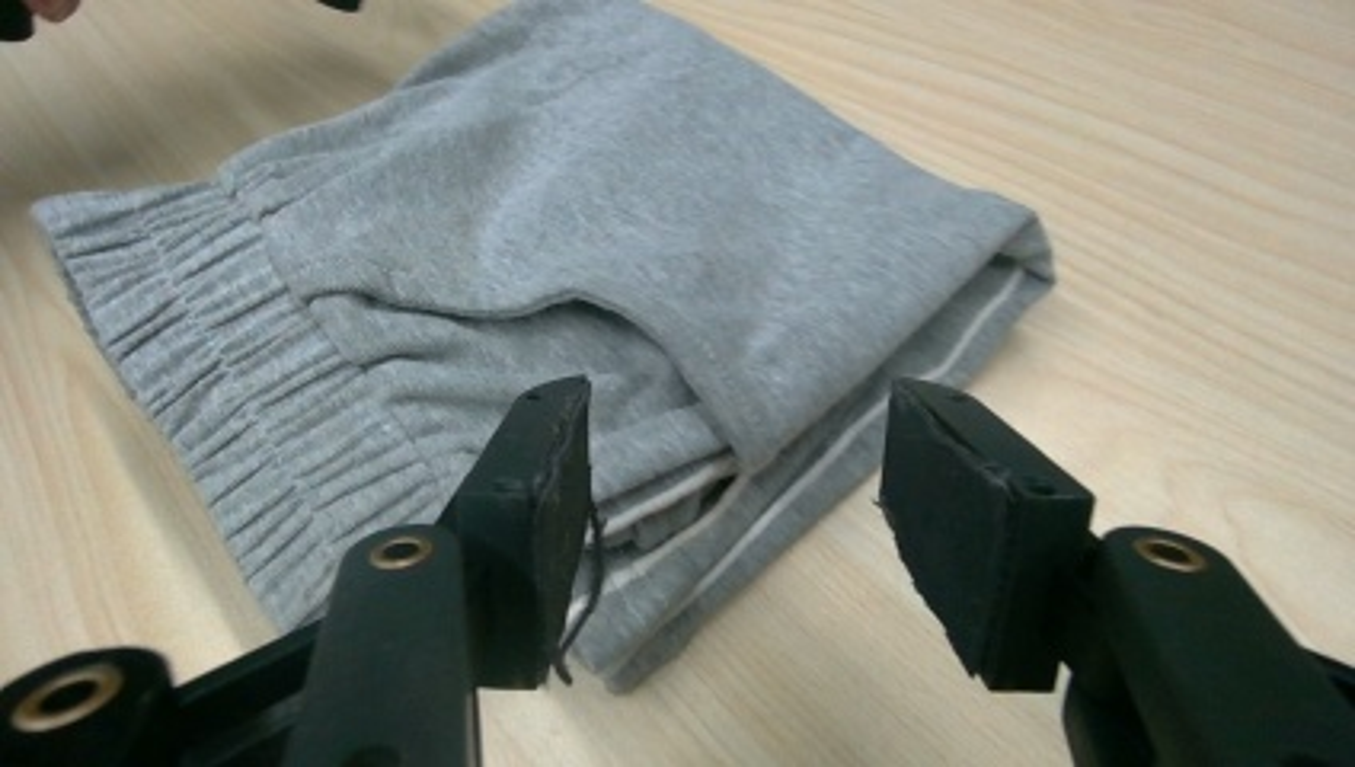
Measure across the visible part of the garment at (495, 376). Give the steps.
Physical size ≈ 20.6 cm
Edge pixels: (201, 500), (952, 185)
Size in pixels = √((952 − 201)² + (500 − 185)²) = 814 px
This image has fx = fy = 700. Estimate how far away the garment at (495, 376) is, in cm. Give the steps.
Depth = focal length × physical size ÷ size in pixels = 700 × 20.6 ÷ 814 = 17.7 cm
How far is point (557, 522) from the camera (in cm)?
8.0
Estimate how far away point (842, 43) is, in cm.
27.2
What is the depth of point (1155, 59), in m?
0.25
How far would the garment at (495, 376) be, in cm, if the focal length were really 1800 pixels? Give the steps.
Depth = focal length × physical size ÷ size in pixels = 1800 × 20.6 ÷ 814 = 45.6 cm
